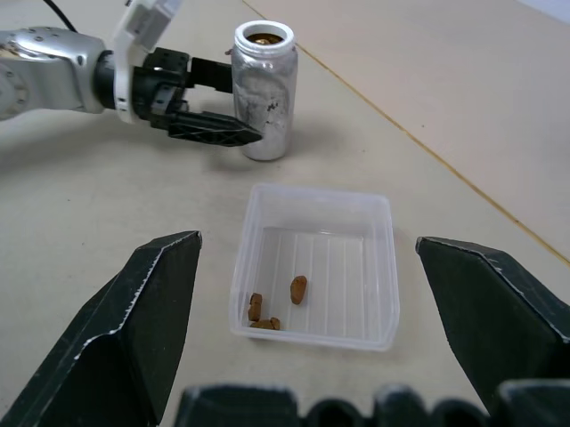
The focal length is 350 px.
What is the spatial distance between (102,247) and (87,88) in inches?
5.04

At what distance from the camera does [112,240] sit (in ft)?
0.838

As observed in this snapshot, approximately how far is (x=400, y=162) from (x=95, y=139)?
27.5cm

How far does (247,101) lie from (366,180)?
121 millimetres

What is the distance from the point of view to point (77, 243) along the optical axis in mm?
252

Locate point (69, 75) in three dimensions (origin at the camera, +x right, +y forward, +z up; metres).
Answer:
(-0.163, 0.267, 0.107)

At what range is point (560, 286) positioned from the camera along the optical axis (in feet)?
0.850

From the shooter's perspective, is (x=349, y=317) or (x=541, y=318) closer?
(x=541, y=318)

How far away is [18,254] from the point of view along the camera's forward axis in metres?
0.243

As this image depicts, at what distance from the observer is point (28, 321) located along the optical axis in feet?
0.718

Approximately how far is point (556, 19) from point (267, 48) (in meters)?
0.528

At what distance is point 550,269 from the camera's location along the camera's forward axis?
266 millimetres

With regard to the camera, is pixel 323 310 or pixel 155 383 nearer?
pixel 155 383

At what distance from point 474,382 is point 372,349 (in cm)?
15.1

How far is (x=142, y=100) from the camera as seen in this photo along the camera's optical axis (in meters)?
0.269

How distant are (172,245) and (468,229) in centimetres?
26.8

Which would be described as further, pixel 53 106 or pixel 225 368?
pixel 53 106

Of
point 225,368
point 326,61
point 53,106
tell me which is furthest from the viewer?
point 326,61

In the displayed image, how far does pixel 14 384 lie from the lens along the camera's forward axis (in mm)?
199

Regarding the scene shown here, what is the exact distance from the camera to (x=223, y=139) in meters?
0.283

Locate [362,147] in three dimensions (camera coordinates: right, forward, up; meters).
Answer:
(0.077, 0.331, 0.062)

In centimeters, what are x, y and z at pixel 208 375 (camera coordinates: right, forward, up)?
(-4.3, 20.7, -9.7)

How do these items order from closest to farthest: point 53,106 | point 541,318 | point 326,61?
point 541,318, point 53,106, point 326,61
